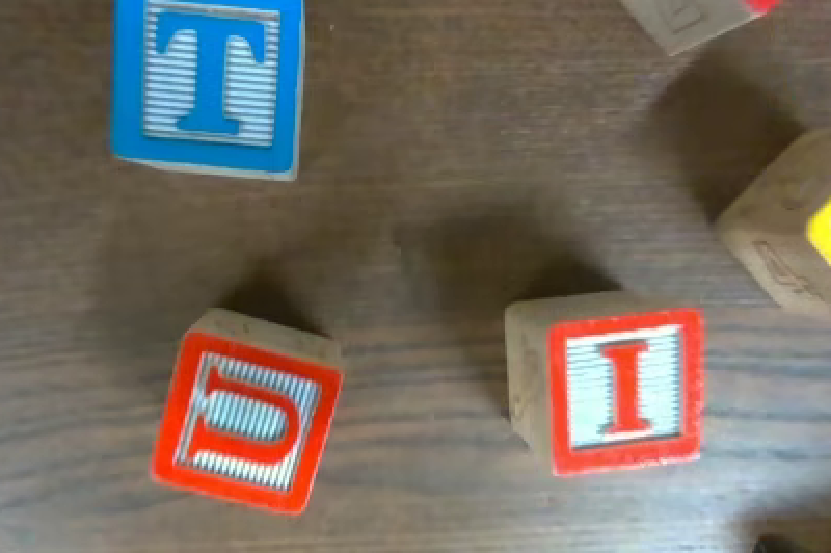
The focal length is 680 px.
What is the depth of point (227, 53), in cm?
11.2
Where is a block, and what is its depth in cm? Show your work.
Position in the image: (208, 30)
Edges: (115, 71), (302, 81)
Span in pixels = sqrt((302 - 115)**2 + (81 - 71)**2) = 187 px
Real span ~ 3.1 cm
Depth = focal length * real span / span in pixels = 680 * 3.1 / 187 = 11.3 cm
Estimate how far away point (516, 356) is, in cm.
15.0
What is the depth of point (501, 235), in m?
0.152
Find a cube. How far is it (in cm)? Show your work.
Position in the image: (605, 350)
Edges: (510, 389), (701, 376)
Span in pixels = sqrt((701 - 510)**2 + (389 - 376)**2) = 191 px
Real span ~ 3.8 cm
Depth = focal length * real span / span in pixels = 680 * 3.8 / 191 = 13.5 cm
